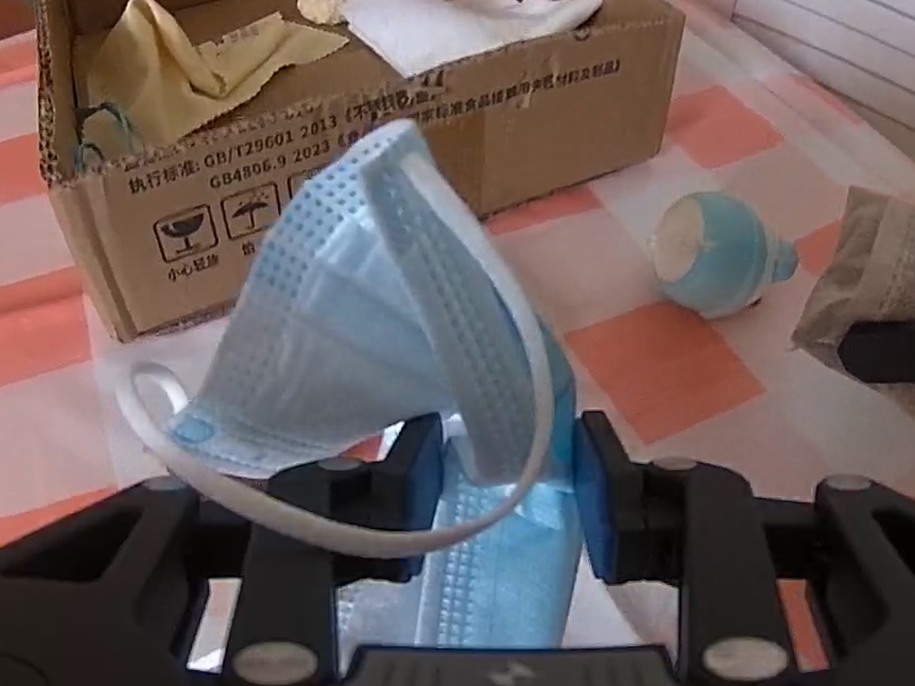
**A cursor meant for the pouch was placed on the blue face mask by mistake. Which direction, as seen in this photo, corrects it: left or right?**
right

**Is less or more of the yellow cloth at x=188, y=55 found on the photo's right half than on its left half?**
less

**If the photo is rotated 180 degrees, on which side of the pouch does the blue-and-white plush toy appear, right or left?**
right

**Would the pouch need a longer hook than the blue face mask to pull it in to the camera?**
yes

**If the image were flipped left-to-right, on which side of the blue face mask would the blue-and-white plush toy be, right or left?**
left

